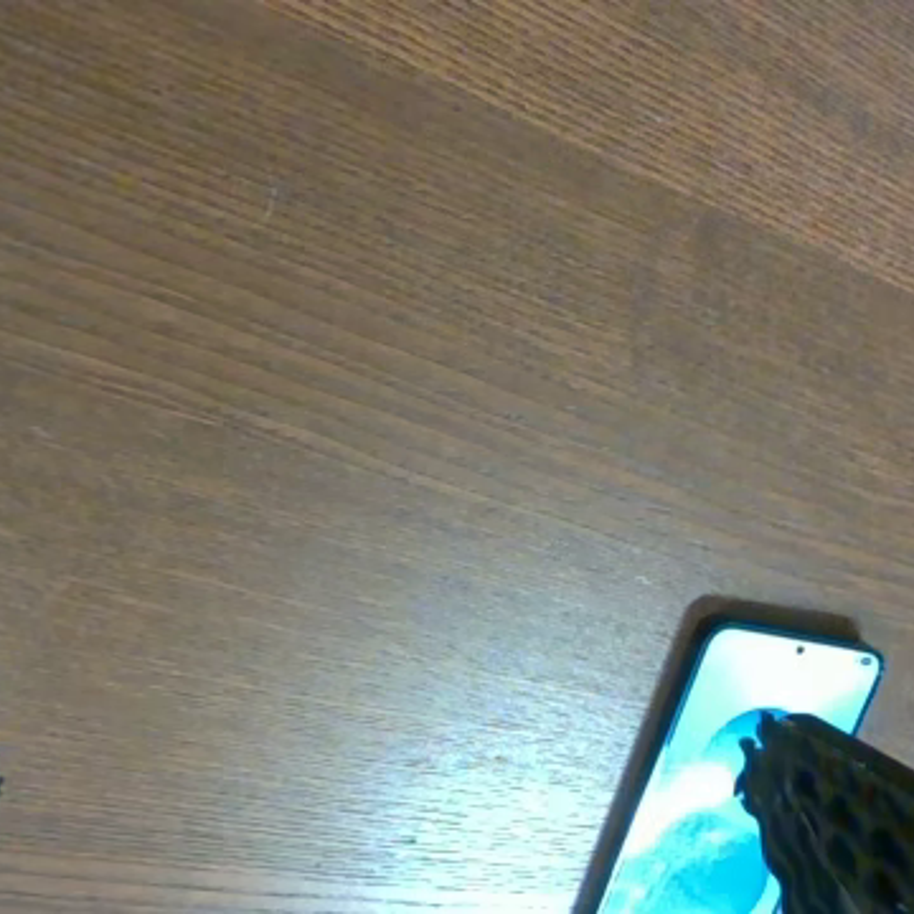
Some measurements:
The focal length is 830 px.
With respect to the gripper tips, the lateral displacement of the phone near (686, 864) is 11.0 centimetres to the right.
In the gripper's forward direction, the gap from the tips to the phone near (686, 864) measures 13.4 centimetres.
